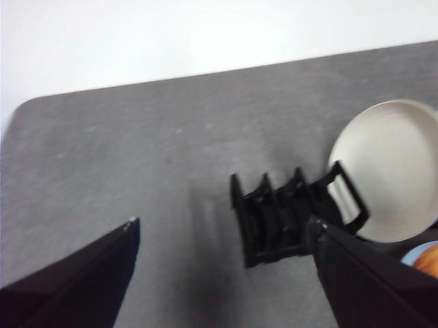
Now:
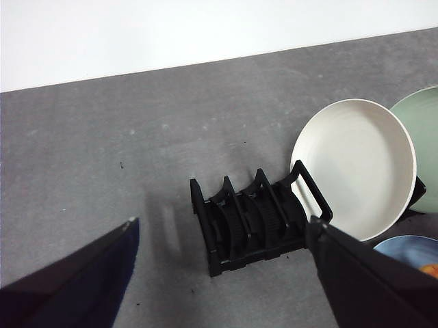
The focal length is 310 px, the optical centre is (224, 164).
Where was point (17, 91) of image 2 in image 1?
[79, 92]
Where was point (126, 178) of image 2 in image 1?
[172, 172]
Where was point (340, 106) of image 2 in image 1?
[382, 108]
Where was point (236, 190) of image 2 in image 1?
[274, 188]
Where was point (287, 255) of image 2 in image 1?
hidden
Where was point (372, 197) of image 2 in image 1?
[412, 199]
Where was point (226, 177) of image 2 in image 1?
[264, 175]
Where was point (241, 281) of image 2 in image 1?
[275, 274]
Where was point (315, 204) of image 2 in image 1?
[352, 204]
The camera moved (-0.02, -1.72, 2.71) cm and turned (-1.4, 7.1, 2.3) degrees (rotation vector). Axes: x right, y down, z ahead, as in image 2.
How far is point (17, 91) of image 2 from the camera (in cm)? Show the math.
Match in image 1: (79, 92)
Lens distortion: small
Corrected for the turn = (79, 92) rotated by (1.4, -7.1, -2.3) degrees = (25, 86)
Disparity in x = 25 - 17 = 8 px, too small to triangulate
Depth by eye ≈ 70.9 cm
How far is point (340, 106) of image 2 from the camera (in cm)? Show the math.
Match in image 1: (382, 108)
Lens distortion: small
Corrected for the turn = (382, 108) rotated by (1.4, -7.1, -2.3) degrees = (335, 98)
Disparity in y = 98 - 106 = -8 px, too small to triangulate
Depth by eye ≈ 45.5 cm
